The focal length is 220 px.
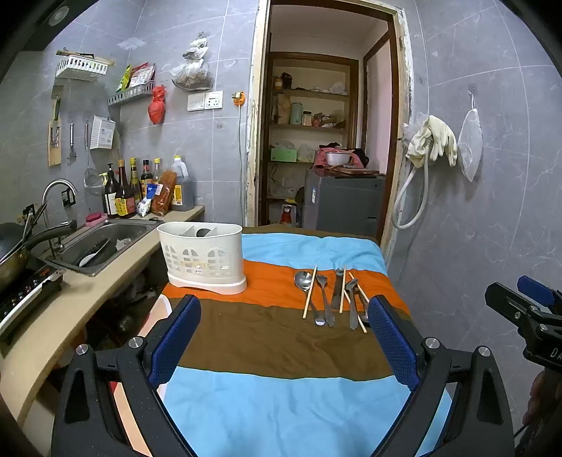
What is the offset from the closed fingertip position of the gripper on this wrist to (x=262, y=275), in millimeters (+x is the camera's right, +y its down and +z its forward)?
(-45, 52, 351)

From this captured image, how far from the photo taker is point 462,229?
0.601m

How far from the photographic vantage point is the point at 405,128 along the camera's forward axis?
2.424 feet

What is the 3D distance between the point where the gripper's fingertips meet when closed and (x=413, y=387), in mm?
94

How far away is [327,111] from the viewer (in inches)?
76.77

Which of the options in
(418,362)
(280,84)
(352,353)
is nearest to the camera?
(418,362)

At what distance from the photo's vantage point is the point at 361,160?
5.837 feet

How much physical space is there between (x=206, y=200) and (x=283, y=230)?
0.489 meters

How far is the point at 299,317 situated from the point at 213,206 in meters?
0.776

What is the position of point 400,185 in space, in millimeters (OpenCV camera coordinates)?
(572, -250, 916)

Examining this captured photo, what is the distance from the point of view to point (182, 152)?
885mm

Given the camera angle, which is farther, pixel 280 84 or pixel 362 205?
pixel 280 84

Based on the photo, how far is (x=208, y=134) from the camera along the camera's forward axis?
0.854 m

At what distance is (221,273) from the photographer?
0.397 metres

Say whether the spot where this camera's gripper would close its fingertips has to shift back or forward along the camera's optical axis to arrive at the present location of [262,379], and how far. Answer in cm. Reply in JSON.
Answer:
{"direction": "forward", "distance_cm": 11.1}

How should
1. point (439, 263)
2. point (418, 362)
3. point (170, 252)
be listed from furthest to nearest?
point (439, 263) > point (170, 252) > point (418, 362)

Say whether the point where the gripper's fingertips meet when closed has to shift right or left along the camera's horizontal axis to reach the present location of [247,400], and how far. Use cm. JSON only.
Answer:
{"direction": "left", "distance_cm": 4.3}

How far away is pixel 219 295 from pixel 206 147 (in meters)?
0.737

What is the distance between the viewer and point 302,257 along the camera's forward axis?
56.5 centimetres

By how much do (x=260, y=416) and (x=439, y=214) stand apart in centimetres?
95.6

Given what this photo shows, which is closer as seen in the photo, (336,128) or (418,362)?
(418,362)

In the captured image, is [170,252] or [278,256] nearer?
[170,252]

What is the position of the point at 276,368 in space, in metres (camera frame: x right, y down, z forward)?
(-0.008, 0.182, 0.260)

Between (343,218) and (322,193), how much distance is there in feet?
0.717

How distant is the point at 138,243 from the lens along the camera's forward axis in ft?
1.919

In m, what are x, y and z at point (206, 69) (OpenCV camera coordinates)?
(-0.327, -0.721, 0.679)

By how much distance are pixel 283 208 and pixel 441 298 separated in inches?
59.32
